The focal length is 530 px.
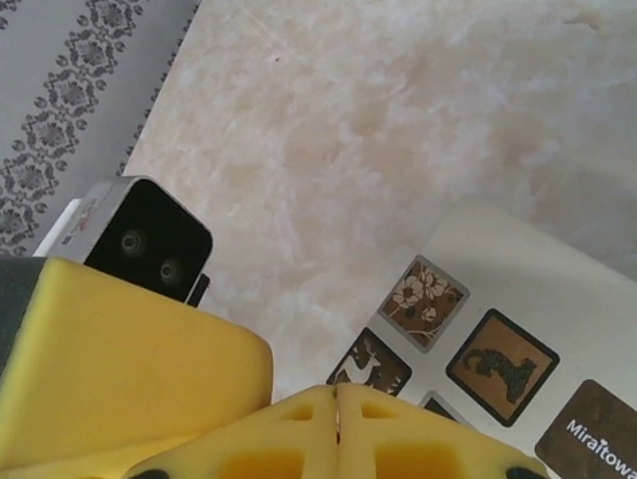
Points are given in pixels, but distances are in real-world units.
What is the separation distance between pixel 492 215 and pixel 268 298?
0.24m

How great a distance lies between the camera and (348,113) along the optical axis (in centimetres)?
46.8

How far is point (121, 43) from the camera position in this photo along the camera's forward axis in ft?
2.32

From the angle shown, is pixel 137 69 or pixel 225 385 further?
pixel 137 69

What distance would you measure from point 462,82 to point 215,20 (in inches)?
15.23

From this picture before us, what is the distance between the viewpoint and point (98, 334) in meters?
0.08

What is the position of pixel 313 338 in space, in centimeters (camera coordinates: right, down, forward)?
(-0.3, 7.6, 41.1)

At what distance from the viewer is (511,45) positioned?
392mm

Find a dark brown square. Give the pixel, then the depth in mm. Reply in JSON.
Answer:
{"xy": [608, 451], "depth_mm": 205}

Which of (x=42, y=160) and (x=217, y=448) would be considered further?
(x=42, y=160)

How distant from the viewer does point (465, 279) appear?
0.863 ft

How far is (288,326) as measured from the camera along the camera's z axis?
0.43 m

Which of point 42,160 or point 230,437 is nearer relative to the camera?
point 230,437

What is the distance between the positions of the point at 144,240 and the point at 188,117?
18.74 inches

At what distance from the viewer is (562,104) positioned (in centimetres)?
35.3

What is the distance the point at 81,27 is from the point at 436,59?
1.581 ft

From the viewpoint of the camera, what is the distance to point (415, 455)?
73mm

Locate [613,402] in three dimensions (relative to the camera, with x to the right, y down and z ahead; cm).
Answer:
(11.7, 6.5, 20.9)
